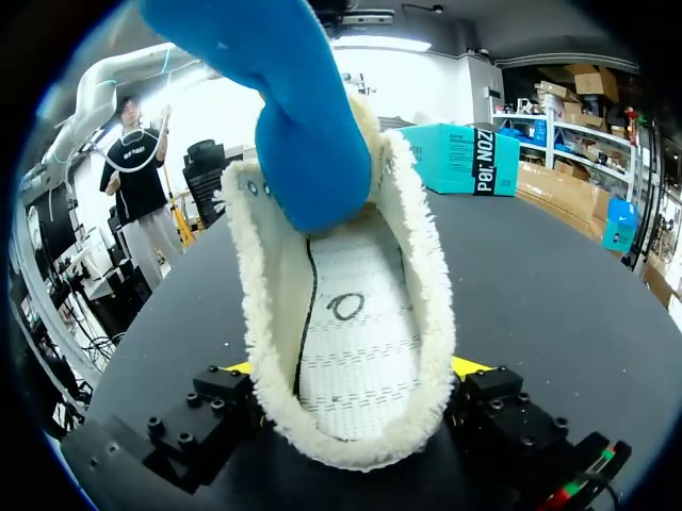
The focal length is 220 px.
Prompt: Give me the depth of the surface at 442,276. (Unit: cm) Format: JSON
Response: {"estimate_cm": 7.7}

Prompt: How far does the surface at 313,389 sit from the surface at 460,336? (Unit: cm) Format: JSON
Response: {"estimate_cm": 9.7}

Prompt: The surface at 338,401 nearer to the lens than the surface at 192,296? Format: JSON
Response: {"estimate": true}

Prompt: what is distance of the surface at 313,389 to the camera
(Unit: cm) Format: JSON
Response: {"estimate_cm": 6.8}

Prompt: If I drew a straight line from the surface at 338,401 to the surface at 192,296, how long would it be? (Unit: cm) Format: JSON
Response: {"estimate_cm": 19.4}

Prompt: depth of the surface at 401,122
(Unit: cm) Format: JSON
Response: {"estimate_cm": 250.4}

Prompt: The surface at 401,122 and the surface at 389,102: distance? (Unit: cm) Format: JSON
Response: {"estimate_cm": 42.4}

